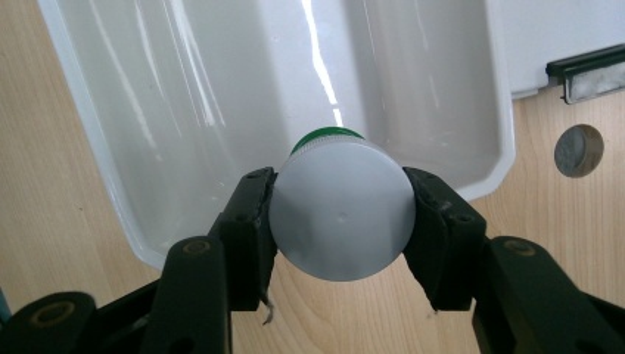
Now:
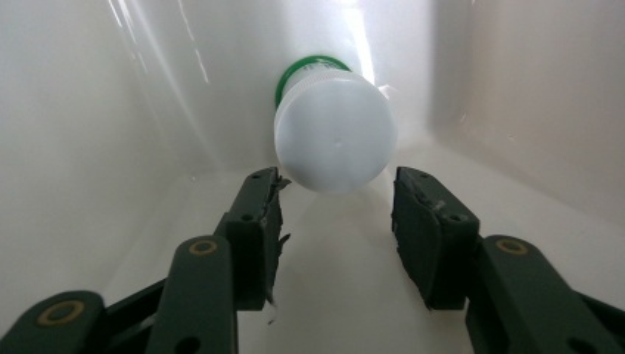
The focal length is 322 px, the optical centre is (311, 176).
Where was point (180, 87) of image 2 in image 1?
[219, 128]
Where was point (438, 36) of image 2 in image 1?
[364, 95]
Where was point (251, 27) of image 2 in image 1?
[260, 94]
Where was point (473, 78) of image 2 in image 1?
[389, 117]
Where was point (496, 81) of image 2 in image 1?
[401, 118]
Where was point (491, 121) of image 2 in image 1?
[404, 141]
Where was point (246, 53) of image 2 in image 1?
[257, 108]
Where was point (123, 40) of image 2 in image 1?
[190, 103]
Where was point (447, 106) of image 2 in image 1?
[377, 135]
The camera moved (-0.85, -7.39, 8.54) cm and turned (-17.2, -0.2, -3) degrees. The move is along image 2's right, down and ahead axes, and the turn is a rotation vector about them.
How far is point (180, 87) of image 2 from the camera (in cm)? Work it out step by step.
In image 1: (219, 128)
Lens distortion: small
Without the rotation = (219, 128) rotated by (17.2, 0.2, 3) degrees = (217, 16)
Parallax in y = 16 - 87 = -71 px
Pixels from centre = 16 - 176 = -160 px
Depth = (focal length × move down - pixels from centre × move ahead) / parallax = (322 × (-7.39) - (-160) × 8.54) / (-71) = (-2379.58 - (-1366.4)) / (-71) = -1013.18 / (-71) = 14.3 cm
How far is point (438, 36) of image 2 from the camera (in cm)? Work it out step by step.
In image 1: (364, 95)
Lens distortion: small
Without the rotation = (364, 95) rotated by (17.2, 0.2, 3) degrees = (380, -16)
Parallax in x = 380 - 438 = -58 px
Pixels from centre = 380 - 311 = 69 px
Depth = (focal length × move right - pixels from centre × move ahead) / parallax = (322 × (-0.85) - 69 × 8.54) / (-58) = (-273.7 - 589.26) / (-58) = -862.96 / (-58) = 14.9 cm
